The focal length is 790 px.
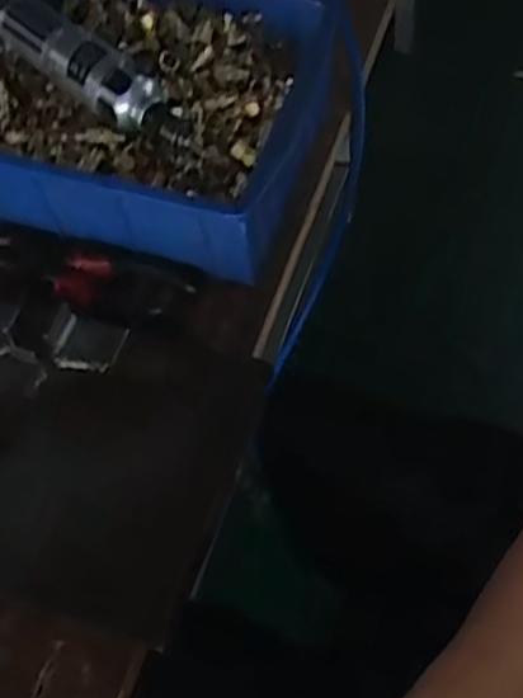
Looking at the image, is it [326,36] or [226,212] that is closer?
[226,212]

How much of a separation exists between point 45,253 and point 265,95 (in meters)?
0.18

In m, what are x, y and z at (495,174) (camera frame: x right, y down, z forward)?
(0.406, -0.300, 1.363)

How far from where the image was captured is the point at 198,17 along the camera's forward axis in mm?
581

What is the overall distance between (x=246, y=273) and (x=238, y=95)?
0.11 meters

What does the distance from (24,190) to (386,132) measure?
2.541 ft

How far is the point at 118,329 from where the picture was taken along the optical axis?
20.37 inches

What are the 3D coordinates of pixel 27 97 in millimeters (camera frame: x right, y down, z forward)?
(-146, -157, 542)

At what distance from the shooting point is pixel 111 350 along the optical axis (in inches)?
19.96

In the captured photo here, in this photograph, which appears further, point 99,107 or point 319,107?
point 319,107

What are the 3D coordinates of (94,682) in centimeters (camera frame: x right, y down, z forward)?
(-8.7, 17.6, 41.5)

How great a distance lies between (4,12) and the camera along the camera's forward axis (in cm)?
53.6

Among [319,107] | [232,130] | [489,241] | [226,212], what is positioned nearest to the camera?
[226,212]

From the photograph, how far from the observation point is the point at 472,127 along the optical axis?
3.840 feet

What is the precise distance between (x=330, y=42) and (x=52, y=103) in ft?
0.63

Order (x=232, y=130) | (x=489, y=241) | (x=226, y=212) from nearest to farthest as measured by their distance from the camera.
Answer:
(x=226, y=212), (x=232, y=130), (x=489, y=241)

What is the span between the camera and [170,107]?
0.54 meters

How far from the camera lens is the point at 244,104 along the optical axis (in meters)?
0.53

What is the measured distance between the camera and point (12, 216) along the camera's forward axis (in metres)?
0.56

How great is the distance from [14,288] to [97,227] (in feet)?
0.22

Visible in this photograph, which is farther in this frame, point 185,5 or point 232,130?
point 185,5

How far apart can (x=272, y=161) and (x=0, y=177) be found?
0.17m

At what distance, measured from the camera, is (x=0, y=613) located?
1.450 feet
